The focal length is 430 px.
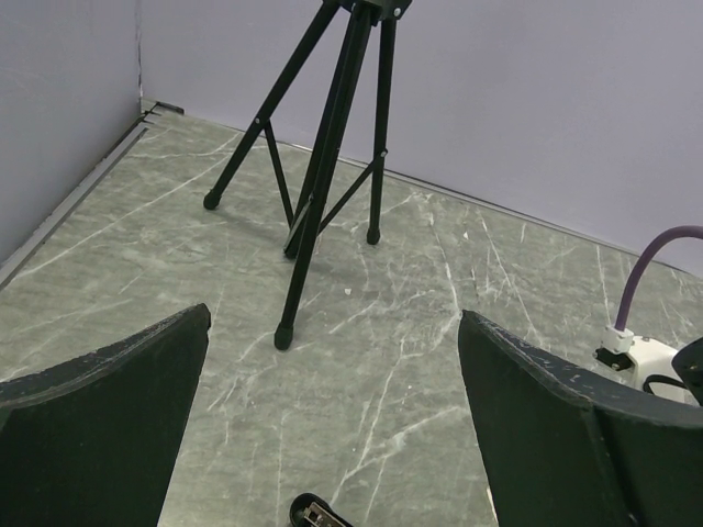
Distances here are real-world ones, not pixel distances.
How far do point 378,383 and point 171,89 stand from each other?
1.844ft

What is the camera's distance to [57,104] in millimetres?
472

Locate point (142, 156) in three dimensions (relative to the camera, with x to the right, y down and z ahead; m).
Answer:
(-0.281, -0.149, 0.578)

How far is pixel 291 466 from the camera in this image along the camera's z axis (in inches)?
14.31

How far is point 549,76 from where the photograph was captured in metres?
0.628

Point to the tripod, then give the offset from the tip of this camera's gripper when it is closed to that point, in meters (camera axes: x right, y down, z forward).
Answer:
(330, 143), offset (-0.011, -0.119, 0.206)

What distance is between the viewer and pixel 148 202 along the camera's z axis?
1.721 feet

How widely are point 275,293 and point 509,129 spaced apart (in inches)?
18.50

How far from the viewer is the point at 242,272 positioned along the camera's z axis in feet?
1.613

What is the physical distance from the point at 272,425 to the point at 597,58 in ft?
2.123

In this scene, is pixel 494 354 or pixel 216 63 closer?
pixel 494 354

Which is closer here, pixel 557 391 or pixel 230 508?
pixel 557 391

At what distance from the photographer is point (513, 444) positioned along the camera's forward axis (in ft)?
0.323

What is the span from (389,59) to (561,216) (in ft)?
1.802

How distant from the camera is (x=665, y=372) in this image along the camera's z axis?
341 mm

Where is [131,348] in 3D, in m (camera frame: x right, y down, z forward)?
(-0.052, 0.020, 0.102)

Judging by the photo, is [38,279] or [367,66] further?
[367,66]

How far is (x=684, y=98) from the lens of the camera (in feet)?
2.057
